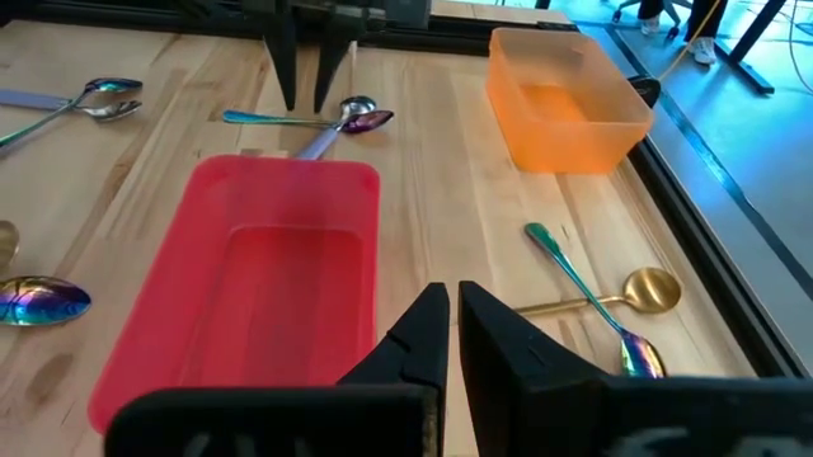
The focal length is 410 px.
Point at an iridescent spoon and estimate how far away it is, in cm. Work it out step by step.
Location: (43, 300)
Edge pixels: (45, 277), (45, 324)
Span in the image = 324 - 277 = 47 px
True span ≈ 3.2 cm
Distance from the camera = focal length * true span / span in the image = 410 * 3.2 / 47 = 27.9 cm
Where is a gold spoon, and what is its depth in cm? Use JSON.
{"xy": [651, 293], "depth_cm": 32.2}
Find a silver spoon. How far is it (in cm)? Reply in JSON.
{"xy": [103, 84], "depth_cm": 41.7}
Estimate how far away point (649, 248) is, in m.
0.37
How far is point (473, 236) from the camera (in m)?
0.36
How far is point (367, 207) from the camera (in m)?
0.32
